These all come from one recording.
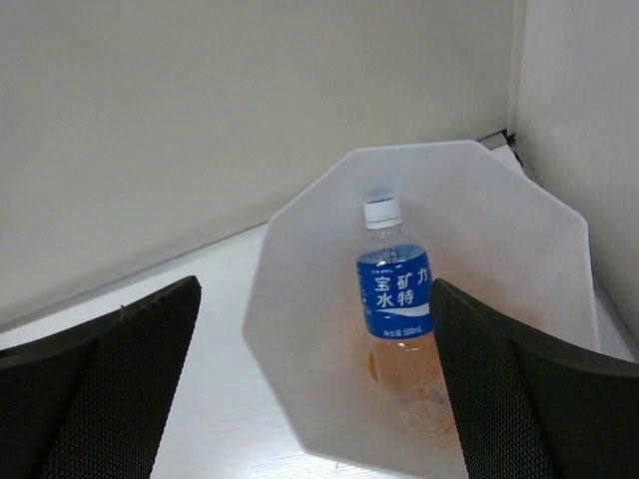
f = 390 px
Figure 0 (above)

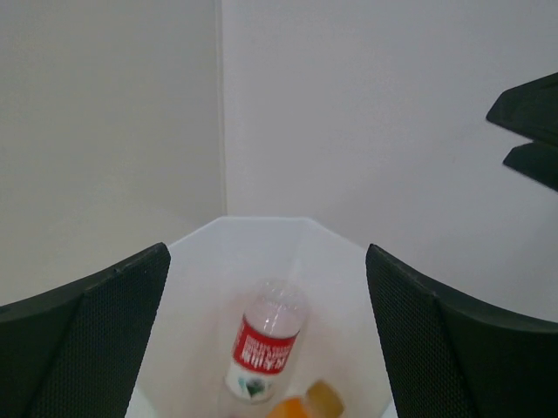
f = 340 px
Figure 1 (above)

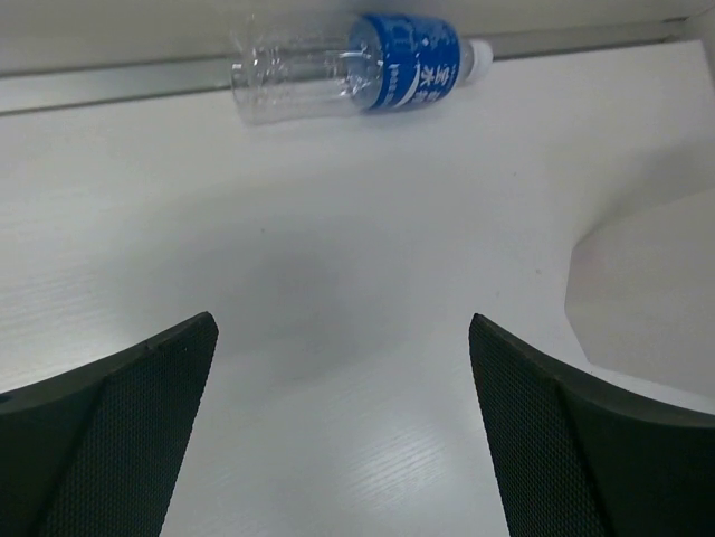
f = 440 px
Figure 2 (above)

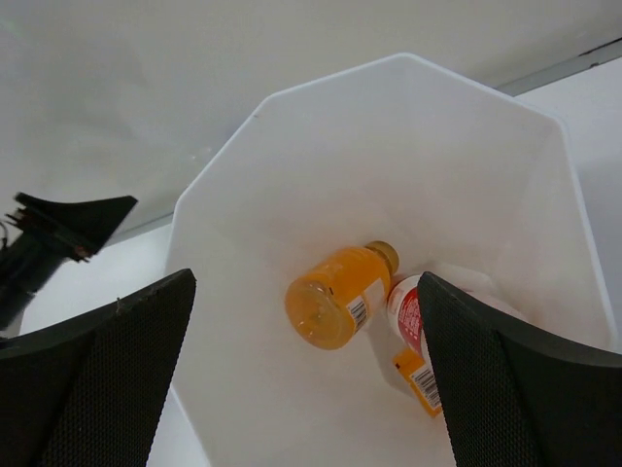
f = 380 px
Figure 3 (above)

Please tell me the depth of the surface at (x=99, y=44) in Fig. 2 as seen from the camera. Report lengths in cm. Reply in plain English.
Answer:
The depth is 27.2 centimetres.
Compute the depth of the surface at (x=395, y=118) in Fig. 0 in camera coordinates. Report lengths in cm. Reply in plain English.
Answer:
The depth is 54.1 centimetres.
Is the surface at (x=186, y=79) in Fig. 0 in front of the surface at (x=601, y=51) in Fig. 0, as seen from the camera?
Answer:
No.
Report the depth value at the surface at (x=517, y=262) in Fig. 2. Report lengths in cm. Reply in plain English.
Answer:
Close to 40.7 centimetres.
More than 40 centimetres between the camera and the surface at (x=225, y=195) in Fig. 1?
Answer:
Yes.
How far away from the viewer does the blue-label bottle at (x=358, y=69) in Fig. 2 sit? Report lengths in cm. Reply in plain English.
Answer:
The depth is 32.6 centimetres.
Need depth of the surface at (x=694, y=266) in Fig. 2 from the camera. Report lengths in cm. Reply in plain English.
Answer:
32.5 centimetres.
